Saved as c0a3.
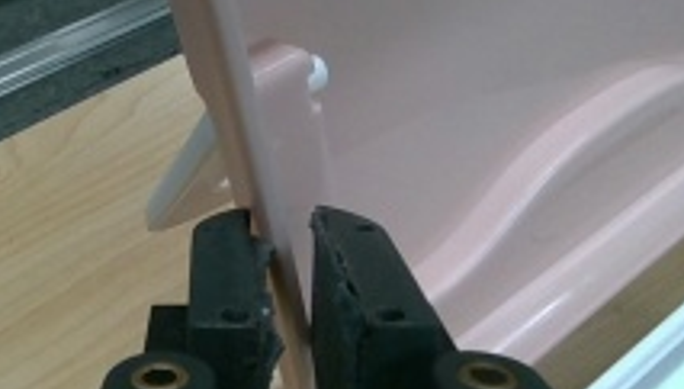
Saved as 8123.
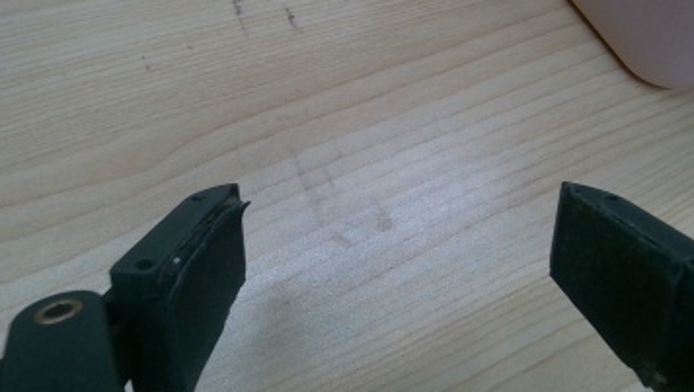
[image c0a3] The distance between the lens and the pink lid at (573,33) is 201 mm.
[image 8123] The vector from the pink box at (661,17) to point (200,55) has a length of 183 mm.
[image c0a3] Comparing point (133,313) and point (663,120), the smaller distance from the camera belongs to point (663,120).
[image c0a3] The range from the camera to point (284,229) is 109 mm.
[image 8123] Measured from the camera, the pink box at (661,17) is 157 mm away.
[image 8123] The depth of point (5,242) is 140 mm.
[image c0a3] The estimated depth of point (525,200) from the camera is 186 mm.
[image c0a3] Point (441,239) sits 178 mm from the camera.
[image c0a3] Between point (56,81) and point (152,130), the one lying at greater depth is point (56,81).
